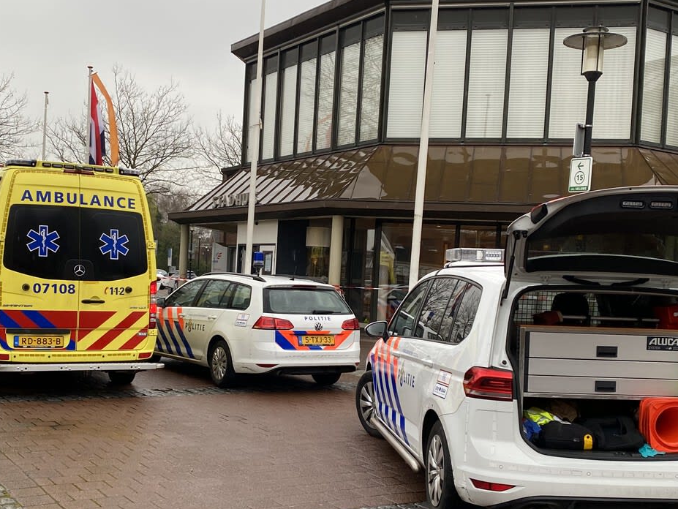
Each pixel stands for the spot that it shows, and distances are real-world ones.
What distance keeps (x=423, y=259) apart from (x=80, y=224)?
38.9 feet

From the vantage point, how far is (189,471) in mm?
6654

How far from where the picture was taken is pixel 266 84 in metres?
25.7

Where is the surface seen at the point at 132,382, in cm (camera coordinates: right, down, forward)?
(-279, 173, 1119)

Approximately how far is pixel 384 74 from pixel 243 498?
16.3 meters

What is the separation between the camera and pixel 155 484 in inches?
244

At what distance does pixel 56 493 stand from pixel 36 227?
4523 millimetres

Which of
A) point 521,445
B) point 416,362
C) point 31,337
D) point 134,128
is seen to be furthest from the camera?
point 134,128

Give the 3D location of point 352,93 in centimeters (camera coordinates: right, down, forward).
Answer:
(32, -412, 2217)

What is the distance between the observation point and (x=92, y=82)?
65.8ft

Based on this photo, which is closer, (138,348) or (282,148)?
(138,348)

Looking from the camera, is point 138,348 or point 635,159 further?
point 635,159

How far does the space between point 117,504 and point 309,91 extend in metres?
19.3

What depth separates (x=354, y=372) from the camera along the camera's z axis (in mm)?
14041

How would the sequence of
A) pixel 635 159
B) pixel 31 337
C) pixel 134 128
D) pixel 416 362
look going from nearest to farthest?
1. pixel 416 362
2. pixel 31 337
3. pixel 635 159
4. pixel 134 128

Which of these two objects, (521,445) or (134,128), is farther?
(134,128)

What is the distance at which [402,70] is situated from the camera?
20972 mm

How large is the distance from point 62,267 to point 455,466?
6097mm

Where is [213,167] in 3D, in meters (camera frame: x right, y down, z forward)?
(-7.31, -5.05, 49.02)

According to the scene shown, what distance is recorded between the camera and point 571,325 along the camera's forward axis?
560 centimetres

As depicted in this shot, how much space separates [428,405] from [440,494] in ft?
2.13

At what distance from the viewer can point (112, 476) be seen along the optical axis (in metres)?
6.36

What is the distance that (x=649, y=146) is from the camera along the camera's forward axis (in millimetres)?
20062
